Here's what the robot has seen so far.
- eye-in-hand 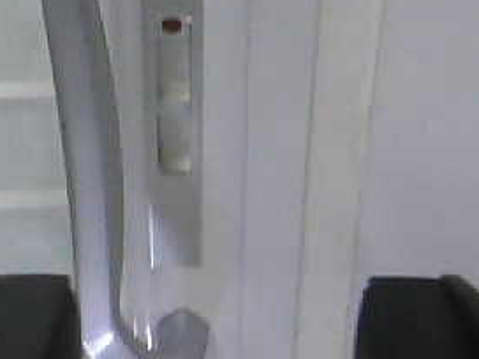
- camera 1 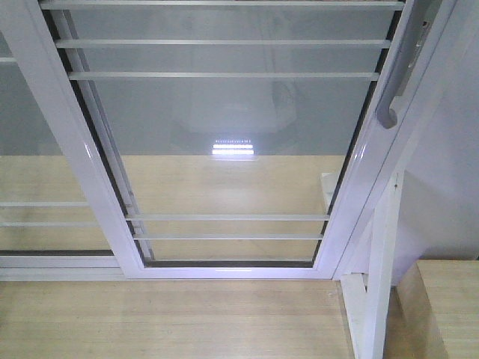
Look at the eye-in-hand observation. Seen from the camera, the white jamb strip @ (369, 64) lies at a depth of 413 millimeters.
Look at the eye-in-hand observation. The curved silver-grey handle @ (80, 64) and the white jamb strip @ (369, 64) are 150 millimeters apart.
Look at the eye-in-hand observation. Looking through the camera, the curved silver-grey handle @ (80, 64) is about 326 millimeters away.
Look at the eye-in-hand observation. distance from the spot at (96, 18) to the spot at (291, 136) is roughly 141 millimeters
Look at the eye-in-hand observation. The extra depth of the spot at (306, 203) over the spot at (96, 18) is 137 millimeters.
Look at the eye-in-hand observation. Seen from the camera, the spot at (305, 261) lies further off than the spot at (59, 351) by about 382 millimeters.
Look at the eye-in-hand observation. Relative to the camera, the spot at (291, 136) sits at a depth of 430 millimeters.
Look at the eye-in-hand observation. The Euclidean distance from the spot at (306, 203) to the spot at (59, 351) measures 362 millimeters.
